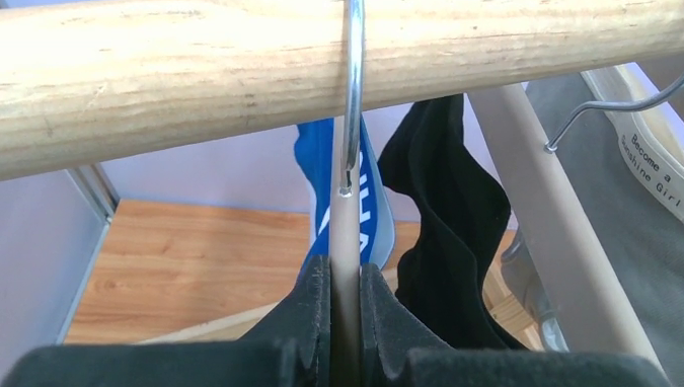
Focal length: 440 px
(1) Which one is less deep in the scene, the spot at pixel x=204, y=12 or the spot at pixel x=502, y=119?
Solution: The spot at pixel x=204, y=12.
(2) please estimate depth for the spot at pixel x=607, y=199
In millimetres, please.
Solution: About 286 mm.
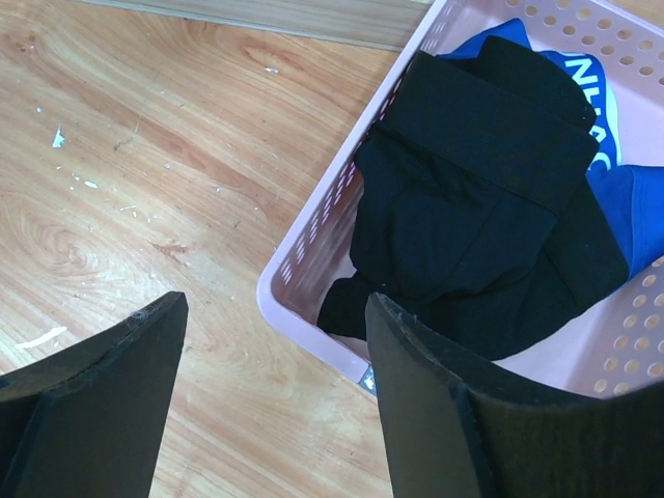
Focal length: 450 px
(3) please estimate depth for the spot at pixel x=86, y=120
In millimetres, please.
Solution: About 301 mm.
